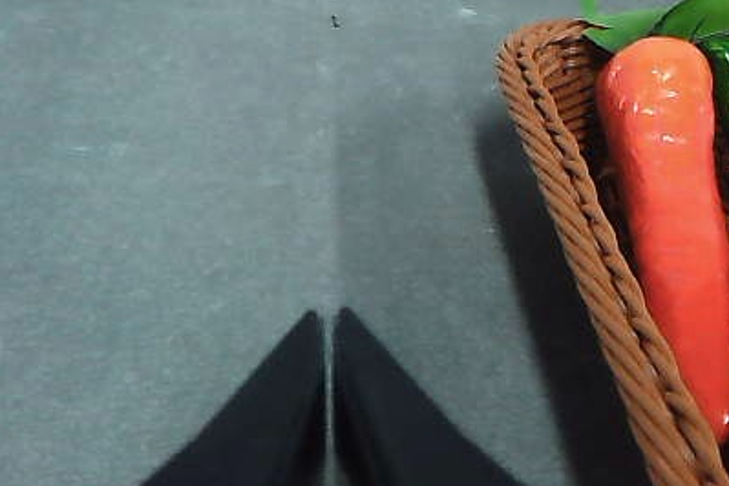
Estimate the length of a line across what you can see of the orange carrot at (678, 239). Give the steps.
Real size ≈ 2.8 cm
Endpoints: (632, 245), (726, 234)
Size in the image = √((726 - 632)² + (245 - 234)²) = 95 px
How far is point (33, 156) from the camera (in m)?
0.37
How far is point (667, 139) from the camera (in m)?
0.28
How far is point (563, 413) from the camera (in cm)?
25.6
